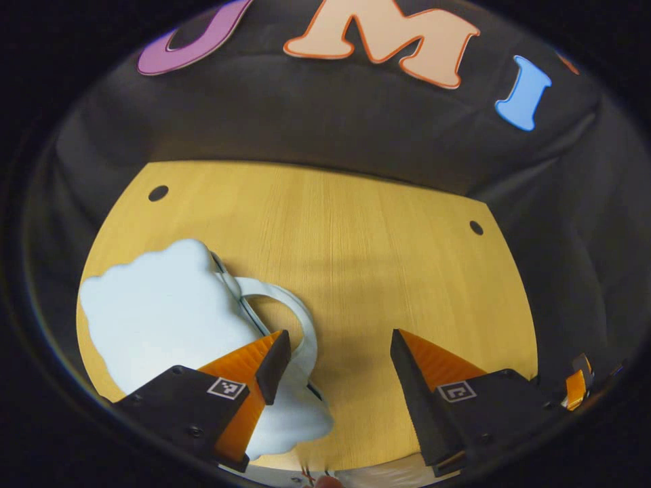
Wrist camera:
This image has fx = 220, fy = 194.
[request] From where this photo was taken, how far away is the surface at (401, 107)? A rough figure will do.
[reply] 0.32 metres
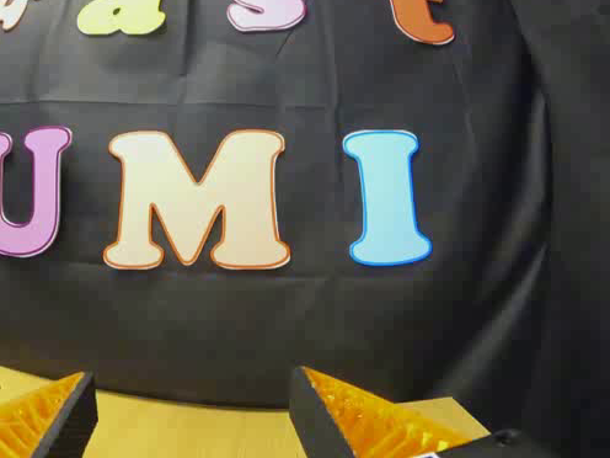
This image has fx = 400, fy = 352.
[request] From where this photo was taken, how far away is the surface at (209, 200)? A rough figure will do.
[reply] 0.72 metres
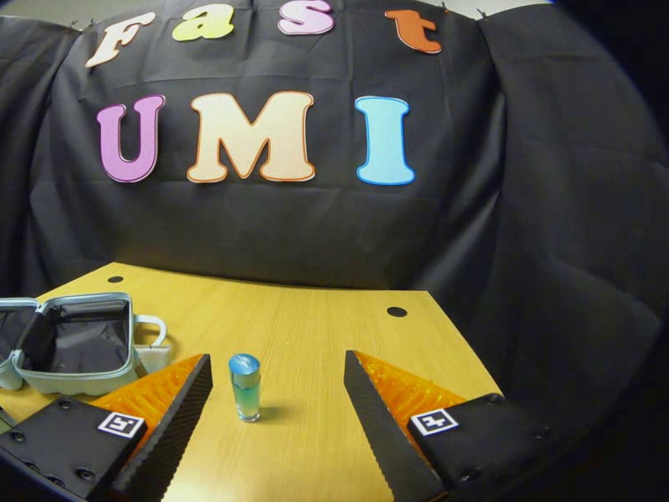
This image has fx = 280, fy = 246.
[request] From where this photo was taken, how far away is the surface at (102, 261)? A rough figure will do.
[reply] 0.69 metres
